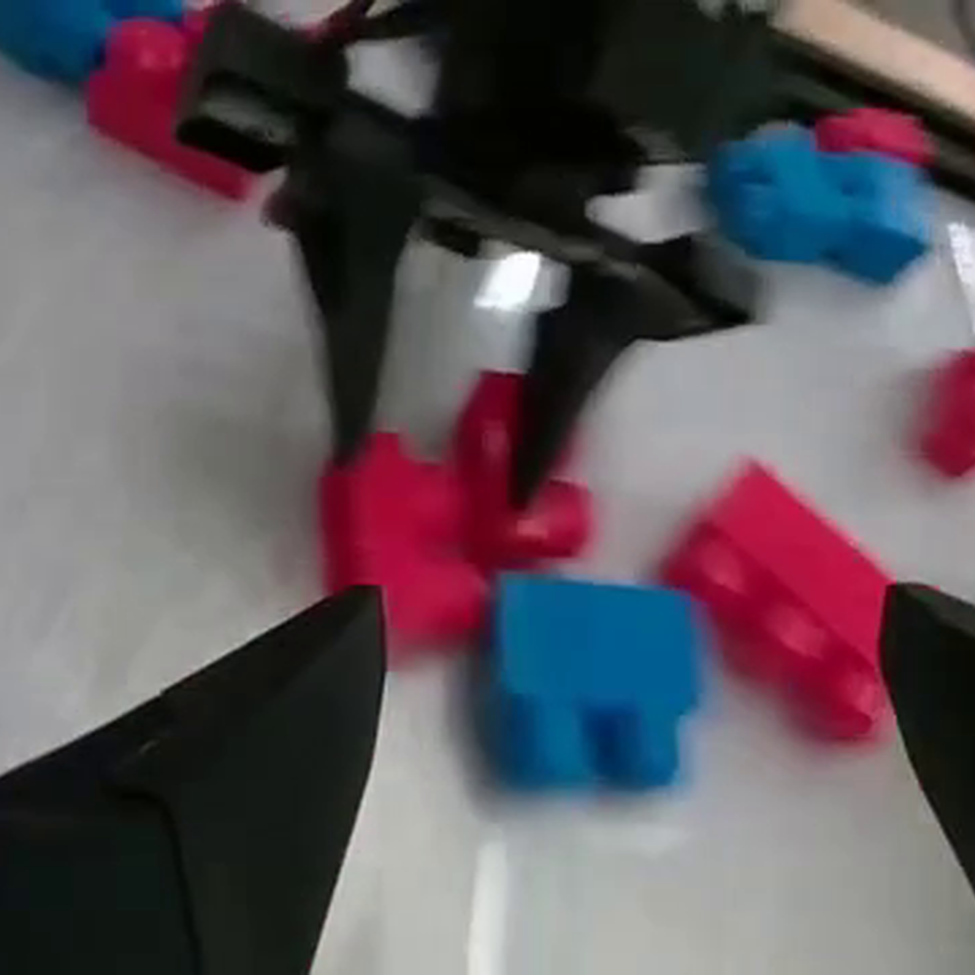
The width of the blue block at <594, 654> is 6.5 cm.
Between the blue block at <594, 654> and the small red block at <870, 131>, the one more in the foreground is the blue block.
The blue block at <594, 654> and the small red block at <870, 131> are 36.4 cm apart.
